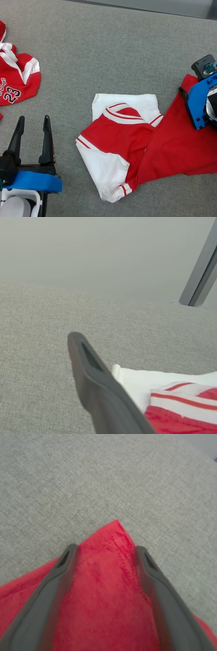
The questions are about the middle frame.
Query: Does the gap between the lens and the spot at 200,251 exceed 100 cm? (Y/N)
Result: N
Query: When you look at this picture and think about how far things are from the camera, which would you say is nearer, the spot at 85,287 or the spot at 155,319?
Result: The spot at 155,319
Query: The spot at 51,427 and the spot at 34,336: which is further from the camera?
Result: The spot at 34,336
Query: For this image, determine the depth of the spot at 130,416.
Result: 7.0 cm
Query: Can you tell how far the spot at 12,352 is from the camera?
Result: 23.4 cm
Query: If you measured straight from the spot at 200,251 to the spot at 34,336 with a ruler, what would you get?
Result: 55.1 cm
